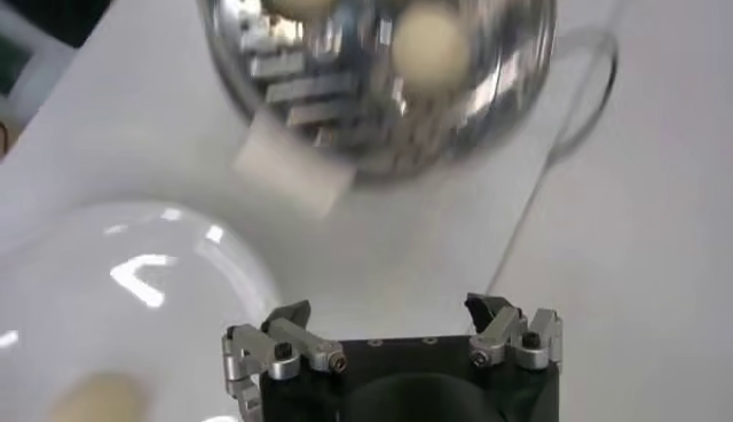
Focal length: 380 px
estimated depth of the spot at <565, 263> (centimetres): 59.3
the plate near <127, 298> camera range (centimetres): 42.2
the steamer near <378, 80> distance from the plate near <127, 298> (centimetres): 36.3
